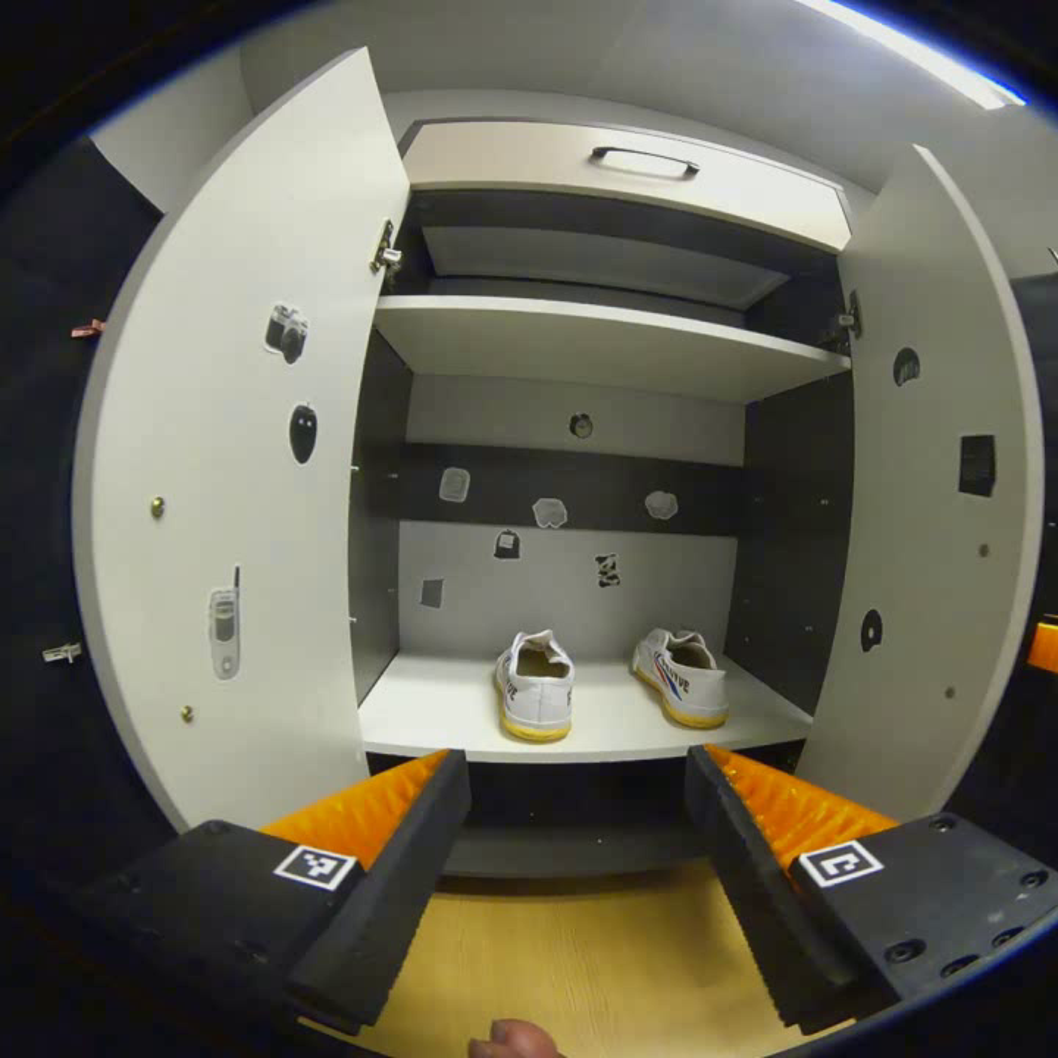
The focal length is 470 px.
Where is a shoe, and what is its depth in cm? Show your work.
Location: (534, 707)
Endpoints: (497, 686), (572, 686)
Apparent span = 572 − 497 = 75 px
True span ≈ 7.3 cm
Depth = focal length × true span / apparent span = 470 × 7.3 / 75 = 45.7 cm
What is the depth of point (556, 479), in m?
0.65
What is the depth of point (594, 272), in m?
0.58
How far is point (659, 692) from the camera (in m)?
0.55
